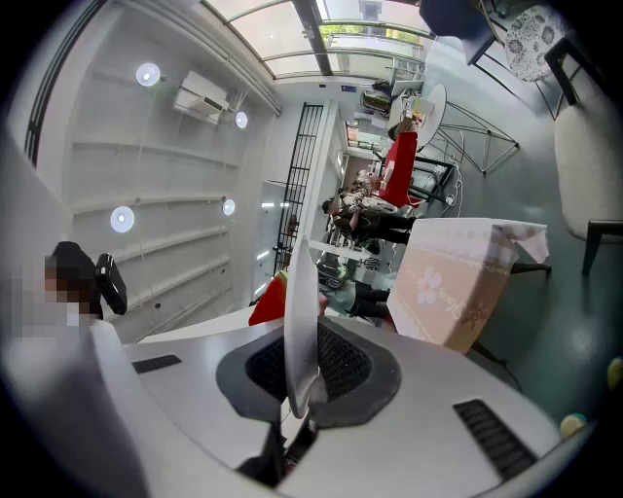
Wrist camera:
need distance the surface at (204, 123) to the surface at (276, 115)
[m]

2.85 m

Depth estimate for the surface at (212, 279), please. [m]

5.87 m

What depth does the camera see the surface at (375, 259) at, in m?

3.75 m

Distance between the surface at (228, 300) and the surface at (212, 279) please
[m]

1.79 m

Judging from the image, how far is the surface at (208, 232) from the surface at (375, 259), in m?

6.20 m

Does the camera see the surface at (276, 115) from a shorter distance than the surface at (228, 300)? True or false?

true

camera to the surface at (208, 232) distance pls
[m]

5.28 m

the depth at the surface at (204, 123), in m?

3.41 m

